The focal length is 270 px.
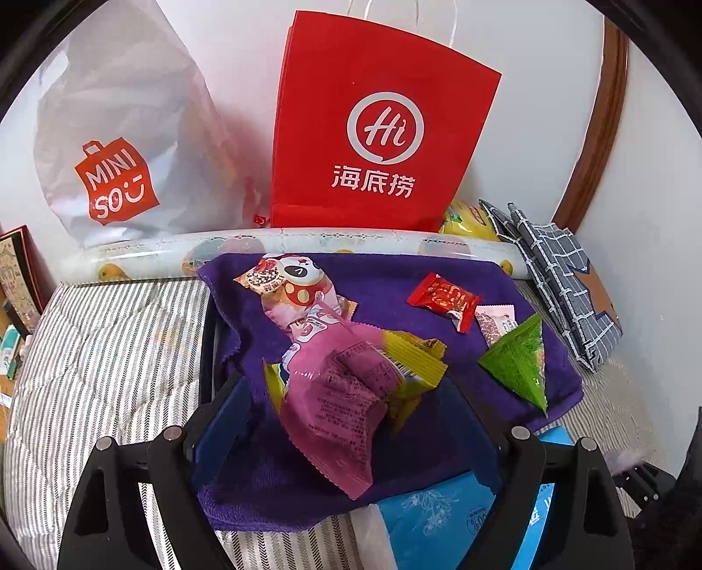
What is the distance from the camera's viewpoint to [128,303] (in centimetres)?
20.5

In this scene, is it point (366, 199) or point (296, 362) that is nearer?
point (296, 362)

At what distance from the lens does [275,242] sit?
0.793 feet

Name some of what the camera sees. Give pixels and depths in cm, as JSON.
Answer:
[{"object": "yellow packet", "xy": [413, 351], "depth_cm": 15.4}, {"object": "pink packet", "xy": [334, 404], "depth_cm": 13.4}, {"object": "blue tissue pack", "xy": [439, 518], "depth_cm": 8.9}]

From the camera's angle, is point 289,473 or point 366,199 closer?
point 289,473

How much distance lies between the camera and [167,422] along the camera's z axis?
146 millimetres

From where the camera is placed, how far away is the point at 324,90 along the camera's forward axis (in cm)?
19.6

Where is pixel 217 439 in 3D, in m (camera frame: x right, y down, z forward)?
(-0.043, 0.045, 0.074)

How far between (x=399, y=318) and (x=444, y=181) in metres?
0.180

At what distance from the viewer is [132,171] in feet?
0.549

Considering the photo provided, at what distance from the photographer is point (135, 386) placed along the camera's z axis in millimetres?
155

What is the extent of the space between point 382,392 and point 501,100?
0.513 meters

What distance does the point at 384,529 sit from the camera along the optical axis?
0.089 metres

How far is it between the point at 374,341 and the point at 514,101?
0.515m

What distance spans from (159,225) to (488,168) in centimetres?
53.6

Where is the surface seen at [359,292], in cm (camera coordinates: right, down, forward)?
(1.4, -1.2, 26.7)

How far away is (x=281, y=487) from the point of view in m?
0.125

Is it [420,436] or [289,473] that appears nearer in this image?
[289,473]
